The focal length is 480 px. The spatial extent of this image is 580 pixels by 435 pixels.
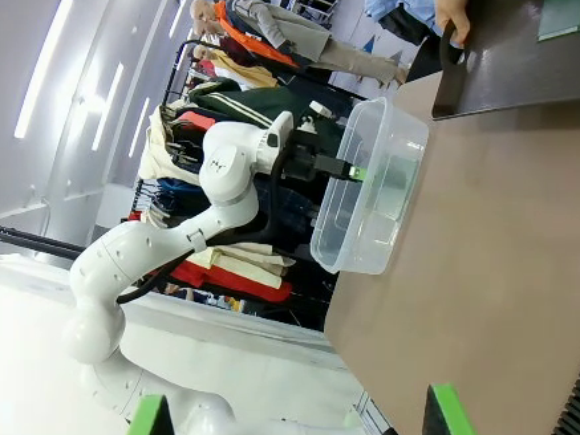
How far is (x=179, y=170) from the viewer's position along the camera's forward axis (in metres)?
1.820

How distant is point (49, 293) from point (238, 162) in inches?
44.40

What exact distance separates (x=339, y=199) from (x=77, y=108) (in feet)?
10.227

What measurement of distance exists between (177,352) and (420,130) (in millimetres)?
1420

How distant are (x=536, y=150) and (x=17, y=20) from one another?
2553 millimetres

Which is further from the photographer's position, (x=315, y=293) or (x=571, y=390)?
(x=315, y=293)

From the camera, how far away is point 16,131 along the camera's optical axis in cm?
253.7

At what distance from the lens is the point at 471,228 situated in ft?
2.091

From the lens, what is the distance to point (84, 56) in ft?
10.755

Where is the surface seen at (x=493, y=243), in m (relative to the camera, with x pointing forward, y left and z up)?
(0.580, -0.261, -0.030)

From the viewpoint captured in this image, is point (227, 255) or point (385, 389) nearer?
point (385, 389)

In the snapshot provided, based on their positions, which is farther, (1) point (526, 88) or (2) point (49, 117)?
(2) point (49, 117)

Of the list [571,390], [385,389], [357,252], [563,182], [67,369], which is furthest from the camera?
[67,369]

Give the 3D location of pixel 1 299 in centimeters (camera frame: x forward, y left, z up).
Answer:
(153.7, 106.5, -28.0)

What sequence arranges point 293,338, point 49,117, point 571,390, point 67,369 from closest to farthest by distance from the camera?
point 571,390 < point 67,369 < point 293,338 < point 49,117

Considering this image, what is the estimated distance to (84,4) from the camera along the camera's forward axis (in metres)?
2.948

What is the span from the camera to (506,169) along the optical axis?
0.596 meters

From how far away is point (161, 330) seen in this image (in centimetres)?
183.9

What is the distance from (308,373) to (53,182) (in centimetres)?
249.1

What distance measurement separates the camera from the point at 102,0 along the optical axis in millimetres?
3266

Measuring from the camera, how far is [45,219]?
3.315m

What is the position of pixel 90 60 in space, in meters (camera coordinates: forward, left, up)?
(3.441, 1.555, 1.265)

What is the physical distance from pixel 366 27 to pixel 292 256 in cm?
278.5
